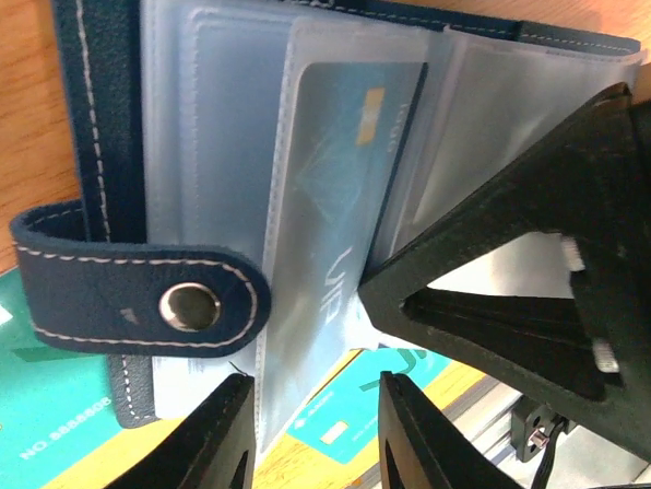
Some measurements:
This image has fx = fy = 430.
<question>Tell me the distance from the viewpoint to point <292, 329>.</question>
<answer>108 millimetres</answer>
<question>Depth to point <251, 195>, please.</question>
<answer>87 millimetres</answer>
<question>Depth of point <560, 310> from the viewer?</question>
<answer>109 millimetres</answer>
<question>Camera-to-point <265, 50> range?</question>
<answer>76 millimetres</answer>
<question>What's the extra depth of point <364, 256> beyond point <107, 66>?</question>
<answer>54 millimetres</answer>
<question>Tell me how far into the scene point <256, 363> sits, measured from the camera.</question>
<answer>102 millimetres</answer>
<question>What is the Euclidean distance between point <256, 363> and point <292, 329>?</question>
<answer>12 millimetres</answer>
